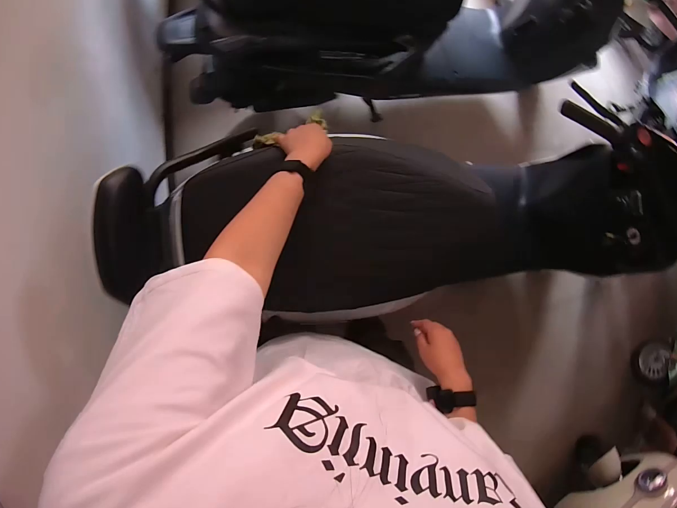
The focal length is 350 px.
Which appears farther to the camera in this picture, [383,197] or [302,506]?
[383,197]

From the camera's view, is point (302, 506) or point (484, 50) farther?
point (484, 50)

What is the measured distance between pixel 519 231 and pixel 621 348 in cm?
128.5

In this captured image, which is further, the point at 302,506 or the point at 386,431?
the point at 386,431

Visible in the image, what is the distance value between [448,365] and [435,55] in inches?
38.77

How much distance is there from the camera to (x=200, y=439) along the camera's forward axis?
0.16m

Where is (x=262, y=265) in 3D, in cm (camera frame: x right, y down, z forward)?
(-8.2, 1.2, 36.4)

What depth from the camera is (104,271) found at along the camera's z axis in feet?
1.21

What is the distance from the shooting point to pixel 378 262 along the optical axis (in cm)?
69.2

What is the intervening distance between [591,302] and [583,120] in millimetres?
1464

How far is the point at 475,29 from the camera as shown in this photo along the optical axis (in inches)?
41.76

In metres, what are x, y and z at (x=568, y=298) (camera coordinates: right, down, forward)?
(1.187, 0.230, 1.489)

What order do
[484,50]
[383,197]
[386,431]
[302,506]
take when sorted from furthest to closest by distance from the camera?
[484,50] > [383,197] > [386,431] > [302,506]

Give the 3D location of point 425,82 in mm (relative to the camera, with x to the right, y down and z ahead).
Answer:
(289, -571, 1025)

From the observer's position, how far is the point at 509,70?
1.21 metres

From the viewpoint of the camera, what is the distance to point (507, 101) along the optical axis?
142.8 centimetres

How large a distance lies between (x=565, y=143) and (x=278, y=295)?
1.64 m

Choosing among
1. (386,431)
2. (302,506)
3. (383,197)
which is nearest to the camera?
(302,506)

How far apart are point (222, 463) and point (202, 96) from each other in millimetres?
1218

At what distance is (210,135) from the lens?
56.66 inches

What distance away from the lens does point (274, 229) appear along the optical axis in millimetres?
389

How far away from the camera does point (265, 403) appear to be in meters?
0.22

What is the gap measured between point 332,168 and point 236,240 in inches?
13.62
